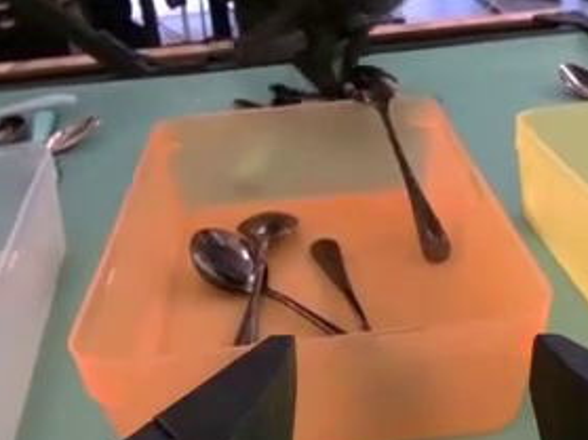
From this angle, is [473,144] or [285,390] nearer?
[285,390]

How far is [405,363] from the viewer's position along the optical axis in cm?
26.1

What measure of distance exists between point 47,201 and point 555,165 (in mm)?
304

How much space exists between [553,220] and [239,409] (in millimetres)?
368

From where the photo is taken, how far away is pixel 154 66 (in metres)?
0.88

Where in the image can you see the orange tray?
(306, 354)

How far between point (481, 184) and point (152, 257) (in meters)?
0.19

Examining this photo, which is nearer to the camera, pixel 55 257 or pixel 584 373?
pixel 584 373

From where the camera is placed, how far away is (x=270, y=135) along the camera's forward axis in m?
0.48

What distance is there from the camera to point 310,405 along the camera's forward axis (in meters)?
0.28

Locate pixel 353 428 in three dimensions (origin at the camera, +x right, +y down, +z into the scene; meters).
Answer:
(0.025, 0.089, 0.286)

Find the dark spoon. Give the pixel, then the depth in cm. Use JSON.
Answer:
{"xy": [407, 163], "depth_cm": 44.2}

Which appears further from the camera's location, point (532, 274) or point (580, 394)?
point (532, 274)

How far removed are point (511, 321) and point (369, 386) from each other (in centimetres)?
6.2

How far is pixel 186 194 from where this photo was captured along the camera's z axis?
0.49 m

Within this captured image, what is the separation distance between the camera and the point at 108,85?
0.84 meters

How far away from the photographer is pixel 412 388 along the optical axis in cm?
27.2

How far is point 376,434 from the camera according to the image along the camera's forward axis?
0.29 metres

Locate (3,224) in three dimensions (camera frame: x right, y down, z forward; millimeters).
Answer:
(-191, 4, 476)
